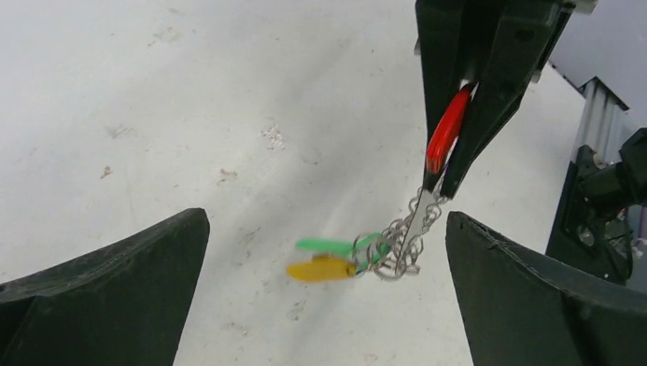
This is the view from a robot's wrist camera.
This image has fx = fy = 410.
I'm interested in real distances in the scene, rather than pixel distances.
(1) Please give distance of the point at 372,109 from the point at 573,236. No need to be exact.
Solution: 0.33 m.
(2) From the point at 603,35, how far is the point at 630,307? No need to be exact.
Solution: 0.83 m.
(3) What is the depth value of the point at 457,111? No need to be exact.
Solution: 0.20 m.
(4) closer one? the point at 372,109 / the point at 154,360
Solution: The point at 154,360.
